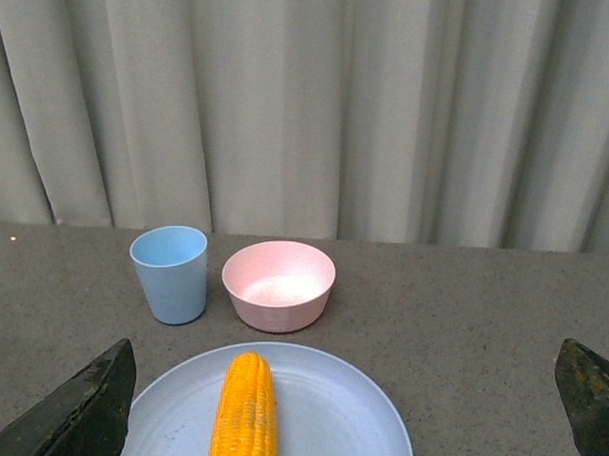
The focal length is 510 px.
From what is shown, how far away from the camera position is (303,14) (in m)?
0.546

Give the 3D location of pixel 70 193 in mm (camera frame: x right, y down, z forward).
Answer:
(-316, -47, 680)

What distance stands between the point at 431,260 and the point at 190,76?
36.6cm

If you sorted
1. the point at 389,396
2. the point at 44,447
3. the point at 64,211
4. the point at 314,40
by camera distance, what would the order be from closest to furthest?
the point at 44,447
the point at 389,396
the point at 314,40
the point at 64,211

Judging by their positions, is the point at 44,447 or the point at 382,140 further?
the point at 382,140

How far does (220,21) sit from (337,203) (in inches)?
10.43

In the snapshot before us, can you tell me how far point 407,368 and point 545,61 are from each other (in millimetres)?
380

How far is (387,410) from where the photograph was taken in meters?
0.402

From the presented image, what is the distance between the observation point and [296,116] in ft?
1.972

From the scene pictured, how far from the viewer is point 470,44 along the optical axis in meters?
0.588

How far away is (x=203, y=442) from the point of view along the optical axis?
1.312 ft

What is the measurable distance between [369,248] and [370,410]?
283 mm

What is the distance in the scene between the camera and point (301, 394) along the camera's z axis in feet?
1.444

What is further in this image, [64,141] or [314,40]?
[64,141]

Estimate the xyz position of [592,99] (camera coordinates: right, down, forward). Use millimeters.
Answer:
(324, -145, 581)

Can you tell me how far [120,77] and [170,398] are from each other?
366 millimetres

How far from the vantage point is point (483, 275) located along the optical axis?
616 mm

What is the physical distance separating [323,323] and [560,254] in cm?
33.7

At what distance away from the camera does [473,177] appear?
2.126 feet

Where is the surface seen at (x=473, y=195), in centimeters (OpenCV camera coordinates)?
(21.5, -4.1, 65.8)

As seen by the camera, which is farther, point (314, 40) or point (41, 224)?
point (41, 224)

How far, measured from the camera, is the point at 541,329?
0.529 metres

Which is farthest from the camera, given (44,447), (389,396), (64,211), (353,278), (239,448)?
(64,211)
